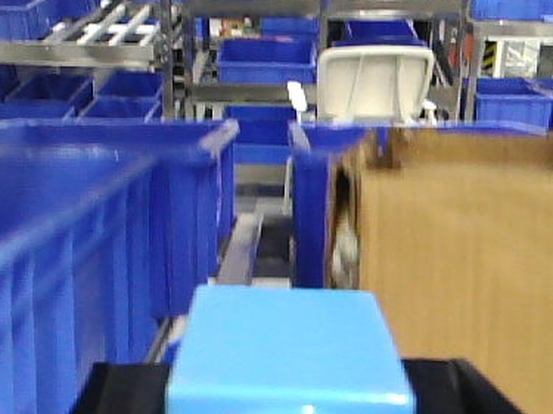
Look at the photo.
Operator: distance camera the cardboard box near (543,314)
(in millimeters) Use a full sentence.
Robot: The range from the camera to the cardboard box near (543,314) is 367 mm.
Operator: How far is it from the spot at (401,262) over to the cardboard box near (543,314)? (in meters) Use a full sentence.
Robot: A string stretched from the spot at (401,262) to the cardboard box near (543,314) would measure 0.074 m.
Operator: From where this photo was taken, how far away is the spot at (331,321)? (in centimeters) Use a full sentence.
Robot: In this image, the depth of the spot at (331,321) is roughly 10.8 cm.
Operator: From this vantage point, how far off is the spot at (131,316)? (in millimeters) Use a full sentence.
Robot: Relative to the camera, the spot at (131,316) sits at a depth of 598 mm.
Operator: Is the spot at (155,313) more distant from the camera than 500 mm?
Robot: yes
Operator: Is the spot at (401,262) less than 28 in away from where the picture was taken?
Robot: yes
